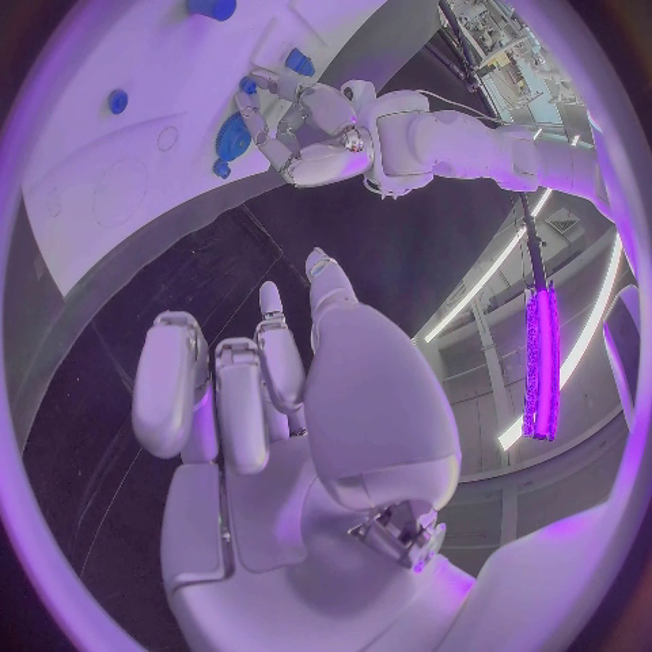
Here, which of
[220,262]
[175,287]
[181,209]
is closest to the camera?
[181,209]

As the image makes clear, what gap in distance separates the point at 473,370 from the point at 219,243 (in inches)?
124.83

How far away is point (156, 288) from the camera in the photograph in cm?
53.9

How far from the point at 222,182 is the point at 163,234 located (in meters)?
0.116

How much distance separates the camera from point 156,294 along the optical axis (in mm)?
540

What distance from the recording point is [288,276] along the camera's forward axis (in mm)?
911

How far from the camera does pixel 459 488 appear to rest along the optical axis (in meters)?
1.226

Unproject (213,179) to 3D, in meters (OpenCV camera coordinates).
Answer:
(-0.164, -0.181, 0.223)

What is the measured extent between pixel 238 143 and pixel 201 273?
61.9 centimetres

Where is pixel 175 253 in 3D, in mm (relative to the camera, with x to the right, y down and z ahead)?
(-582, -236, 590)

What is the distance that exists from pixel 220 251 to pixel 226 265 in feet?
0.182

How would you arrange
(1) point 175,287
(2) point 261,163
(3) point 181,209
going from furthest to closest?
(1) point 175,287 > (2) point 261,163 > (3) point 181,209

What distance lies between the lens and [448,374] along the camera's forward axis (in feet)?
8.127

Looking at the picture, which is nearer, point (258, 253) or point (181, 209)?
point (181, 209)

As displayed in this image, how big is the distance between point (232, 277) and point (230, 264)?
5.2cm

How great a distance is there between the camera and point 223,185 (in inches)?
10.09

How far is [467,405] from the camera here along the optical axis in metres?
1.961

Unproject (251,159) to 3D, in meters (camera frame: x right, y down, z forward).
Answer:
(-0.124, -0.243, 0.270)

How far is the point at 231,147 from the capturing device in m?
0.185

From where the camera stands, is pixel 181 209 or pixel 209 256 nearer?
pixel 181 209

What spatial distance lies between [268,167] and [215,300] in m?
0.530

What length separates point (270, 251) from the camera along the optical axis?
0.889 metres

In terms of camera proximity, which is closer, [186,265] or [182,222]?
[182,222]
